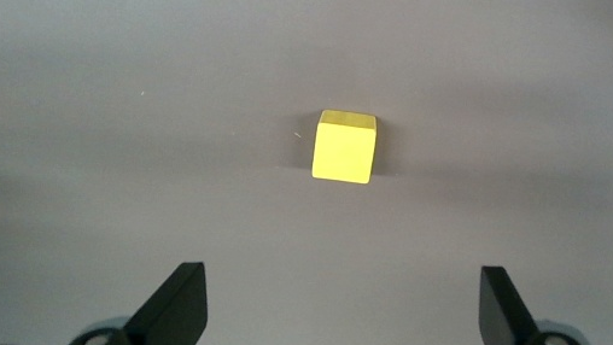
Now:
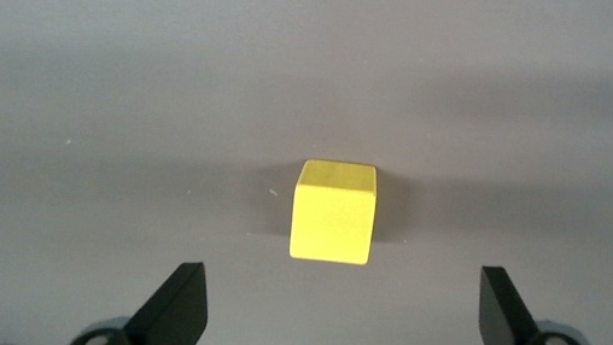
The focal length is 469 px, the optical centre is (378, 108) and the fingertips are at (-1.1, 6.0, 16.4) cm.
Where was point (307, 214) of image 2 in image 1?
[325, 145]
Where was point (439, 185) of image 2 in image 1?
[425, 131]
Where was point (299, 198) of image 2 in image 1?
[320, 131]
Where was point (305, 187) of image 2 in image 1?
[325, 124]
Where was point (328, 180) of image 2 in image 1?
[341, 121]
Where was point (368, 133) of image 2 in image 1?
[371, 90]
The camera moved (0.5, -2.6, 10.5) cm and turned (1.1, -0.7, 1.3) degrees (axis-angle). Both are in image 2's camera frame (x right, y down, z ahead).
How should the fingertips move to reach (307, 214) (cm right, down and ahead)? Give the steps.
Same point in image 1: (325, 145)
Lens distortion: small
Corrected for the turn = (325, 145) rotated by (-1.1, 0.7, -1.3) degrees = (332, 155)
Parallax in y = 155 − 214 = -59 px
Pixels from centre = 155 − 108 = 47 px
Depth = (focal length × move down − pixels from centre × move ahead) ÷ parallax = (469 × (-2.6) − 47 × 10.5) ÷ (-59) = (-1219.4 − 493.5) ÷ (-59) = -1712.9 ÷ (-59) = 29.0 cm
Right of the camera = (x − centre x) × depth ÷ focal length = (307 − 378) × 29.0 ÷ 469 = -4.4 cm
Down from the camera = (y − centre y) × depth ÷ focal length = (214 − 108) × 29.0 ÷ 469 = 6.6 cm
From the fingertips = (right, down, depth) − fingertips = (-4.4, 6.6, 29.0) − (-1.1, 6.0, 16.4) = (-3.3, 0.6, 12.6) cm
If I closed now, would that point be between the fingertips? no
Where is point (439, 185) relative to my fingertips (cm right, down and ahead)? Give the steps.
Same point in image 1: (425, 131)
Lens distortion: small
Corrected for the turn = (425, 131) rotated by (-1.1, 0.7, -1.3) degrees = (431, 139)
Parallax in y = 139 − 185 = -46 px
Pixels from centre = 139 − 108 = 31 px
Depth = (focal length × move down − pixels from centre × move ahead) ÷ parallax = (469 × (-2.6) − 31 × 10.5) ÷ (-46) = (-1219.4 − 325.5) ÷ (-46) = -1544.9 ÷ (-46) = 33.6 cm
Right of the camera = (x − centre x) × depth ÷ focal length = (439 − 378) × 33.6 ÷ 469 = 4.4 cm
Down from the camera = (y − centre y) × depth ÷ focal length = (185 − 108) × 33.6 ÷ 469 = 5.5 cm
From the fingertips = (right, down, depth) − fingertips = (4.4, 5.5, 33.6) − (-1.1, 6.0, 16.4) = (5.5, -0.5, 17.2) cm
If I closed now, would that point be between the fingertips? no
